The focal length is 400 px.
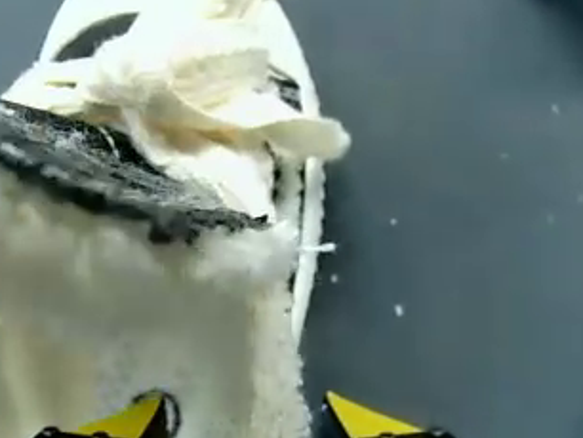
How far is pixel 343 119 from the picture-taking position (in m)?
0.156

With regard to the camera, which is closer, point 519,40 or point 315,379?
point 315,379

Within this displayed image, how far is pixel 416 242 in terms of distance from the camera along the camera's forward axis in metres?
0.156

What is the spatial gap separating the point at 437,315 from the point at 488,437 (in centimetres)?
7.1

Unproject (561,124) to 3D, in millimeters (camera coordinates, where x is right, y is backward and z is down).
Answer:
(141, -172, -52)

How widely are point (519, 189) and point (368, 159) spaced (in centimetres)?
7.6

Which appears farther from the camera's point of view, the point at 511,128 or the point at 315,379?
the point at 511,128

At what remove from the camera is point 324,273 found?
0.150 metres

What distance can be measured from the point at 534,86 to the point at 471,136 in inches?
2.22

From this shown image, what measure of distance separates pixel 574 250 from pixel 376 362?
0.119 m

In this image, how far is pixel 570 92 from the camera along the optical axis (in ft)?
0.577

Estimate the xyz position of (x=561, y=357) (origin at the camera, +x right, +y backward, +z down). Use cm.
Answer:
(13.8, -16.2, 6.4)

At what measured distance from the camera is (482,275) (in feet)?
0.521

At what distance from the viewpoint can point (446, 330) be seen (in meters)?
0.155

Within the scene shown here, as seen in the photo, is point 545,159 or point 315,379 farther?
point 545,159

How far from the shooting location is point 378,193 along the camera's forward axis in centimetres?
15.5

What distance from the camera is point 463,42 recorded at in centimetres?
16.8

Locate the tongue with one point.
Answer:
(18,244)
